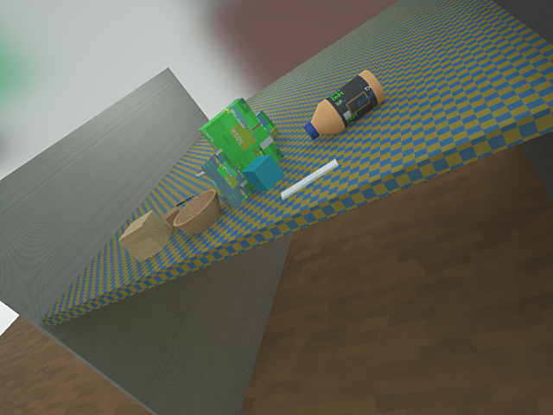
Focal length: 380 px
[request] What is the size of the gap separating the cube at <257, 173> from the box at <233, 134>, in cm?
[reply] around 3.3 centimeters
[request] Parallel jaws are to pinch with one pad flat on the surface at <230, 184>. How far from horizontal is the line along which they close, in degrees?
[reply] around 0°
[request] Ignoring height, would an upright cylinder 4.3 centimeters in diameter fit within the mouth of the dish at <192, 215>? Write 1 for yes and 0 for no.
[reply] 1
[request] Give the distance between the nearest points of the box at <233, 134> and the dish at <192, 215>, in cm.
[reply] around 5.0 centimeters
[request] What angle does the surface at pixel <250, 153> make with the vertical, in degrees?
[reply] around 0°
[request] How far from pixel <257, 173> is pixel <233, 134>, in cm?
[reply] around 10.5 centimeters
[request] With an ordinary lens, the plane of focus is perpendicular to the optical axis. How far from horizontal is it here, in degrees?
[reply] around 67°
